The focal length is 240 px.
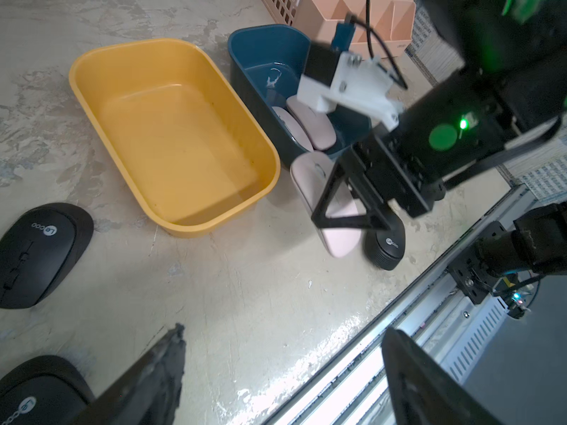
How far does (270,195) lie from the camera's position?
1.139 feet

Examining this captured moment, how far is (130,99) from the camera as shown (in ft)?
1.081

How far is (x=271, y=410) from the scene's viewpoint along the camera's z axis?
10.12 inches

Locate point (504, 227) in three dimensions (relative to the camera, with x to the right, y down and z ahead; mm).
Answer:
(454, 28, 476)

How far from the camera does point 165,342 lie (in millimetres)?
86

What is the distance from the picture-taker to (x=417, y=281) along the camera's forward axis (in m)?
0.380

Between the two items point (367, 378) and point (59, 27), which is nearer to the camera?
point (367, 378)

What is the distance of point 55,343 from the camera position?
0.741 feet

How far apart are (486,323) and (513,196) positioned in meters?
0.325

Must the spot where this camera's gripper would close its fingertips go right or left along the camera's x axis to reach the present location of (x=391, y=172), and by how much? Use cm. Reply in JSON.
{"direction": "right", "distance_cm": 6.9}

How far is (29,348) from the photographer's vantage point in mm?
220

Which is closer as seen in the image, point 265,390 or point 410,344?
point 410,344

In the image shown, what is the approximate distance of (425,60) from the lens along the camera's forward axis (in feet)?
2.137

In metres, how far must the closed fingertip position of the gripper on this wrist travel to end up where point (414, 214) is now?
0.119

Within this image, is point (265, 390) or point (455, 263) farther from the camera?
point (455, 263)

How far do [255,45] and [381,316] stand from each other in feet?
1.445

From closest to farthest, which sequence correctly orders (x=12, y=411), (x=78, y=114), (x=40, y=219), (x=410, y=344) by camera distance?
1. (x=410, y=344)
2. (x=12, y=411)
3. (x=40, y=219)
4. (x=78, y=114)

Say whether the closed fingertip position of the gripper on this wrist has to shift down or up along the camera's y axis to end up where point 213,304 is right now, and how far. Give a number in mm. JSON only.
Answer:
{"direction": "down", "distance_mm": 49}

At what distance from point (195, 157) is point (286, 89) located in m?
0.216

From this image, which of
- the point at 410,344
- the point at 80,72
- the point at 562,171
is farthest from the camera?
the point at 562,171

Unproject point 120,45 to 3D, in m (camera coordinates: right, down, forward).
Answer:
(-0.195, -0.188, 0.286)

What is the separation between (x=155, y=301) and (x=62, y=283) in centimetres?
8.7

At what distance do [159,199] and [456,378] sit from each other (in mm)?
456

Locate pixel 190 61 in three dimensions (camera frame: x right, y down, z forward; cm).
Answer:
(-13.0, -20.0, 33.4)

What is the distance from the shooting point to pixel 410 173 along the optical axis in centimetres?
15.9

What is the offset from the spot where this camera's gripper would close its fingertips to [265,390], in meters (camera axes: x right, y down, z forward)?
(-0.021, 0.131, 0.165)

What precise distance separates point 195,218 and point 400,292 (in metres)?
0.311
